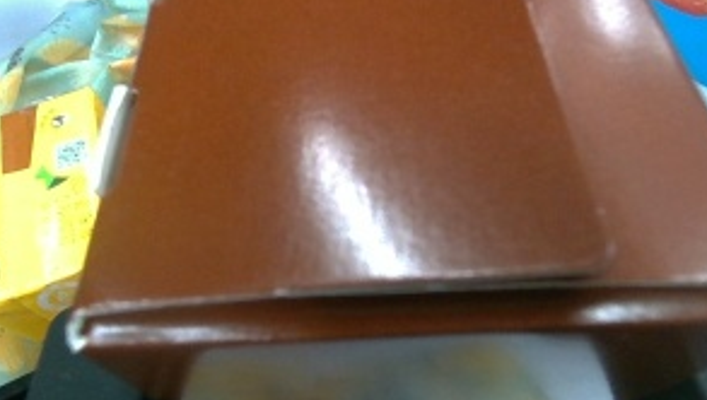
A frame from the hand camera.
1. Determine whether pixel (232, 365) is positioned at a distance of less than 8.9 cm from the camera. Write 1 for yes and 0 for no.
1
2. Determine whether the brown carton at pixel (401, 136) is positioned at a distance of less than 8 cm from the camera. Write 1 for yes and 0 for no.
1
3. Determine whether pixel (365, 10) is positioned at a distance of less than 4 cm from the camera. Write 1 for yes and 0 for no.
0
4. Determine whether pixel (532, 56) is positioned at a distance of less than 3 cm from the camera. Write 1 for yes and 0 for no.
0
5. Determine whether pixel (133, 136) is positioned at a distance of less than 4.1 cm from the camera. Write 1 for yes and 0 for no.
0
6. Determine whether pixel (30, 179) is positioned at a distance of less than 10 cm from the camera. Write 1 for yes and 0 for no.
0
